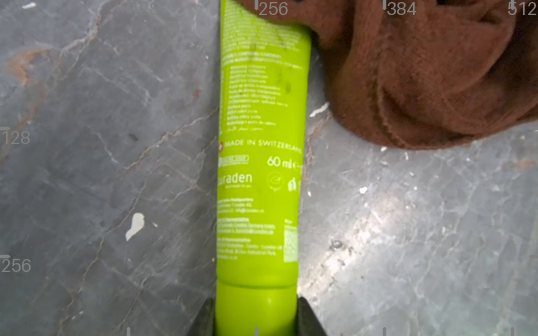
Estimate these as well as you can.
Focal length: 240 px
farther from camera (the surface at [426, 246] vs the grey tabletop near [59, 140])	The surface at [426, 246]
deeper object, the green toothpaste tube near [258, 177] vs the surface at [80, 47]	The surface at [80, 47]
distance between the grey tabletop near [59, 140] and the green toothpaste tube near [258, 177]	3.6 inches
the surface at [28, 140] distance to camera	3.9 inches
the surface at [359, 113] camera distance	4.4 inches
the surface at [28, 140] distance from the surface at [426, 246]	7.3 inches
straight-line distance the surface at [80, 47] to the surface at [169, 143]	2.3 inches
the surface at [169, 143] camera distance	4.2 inches
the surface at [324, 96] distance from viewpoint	4.8 inches
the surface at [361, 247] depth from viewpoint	4.6 inches
